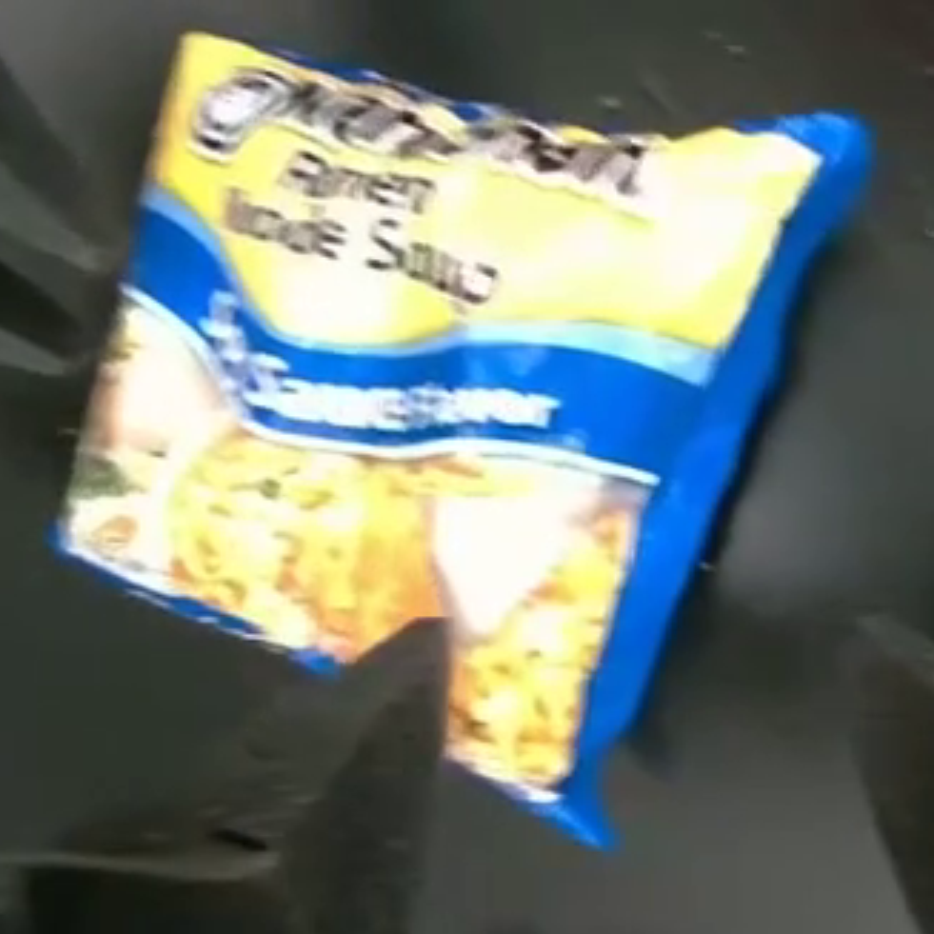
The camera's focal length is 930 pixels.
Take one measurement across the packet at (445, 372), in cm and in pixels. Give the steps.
Physical span ~ 11.6 cm
Edges: (132, 249), (730, 484)
Apparent span = sqrt((730 - 132)**2 + (484 - 249)**2) = 643 px
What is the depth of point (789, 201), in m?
0.134
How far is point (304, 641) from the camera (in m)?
0.159
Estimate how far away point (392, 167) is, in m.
0.148
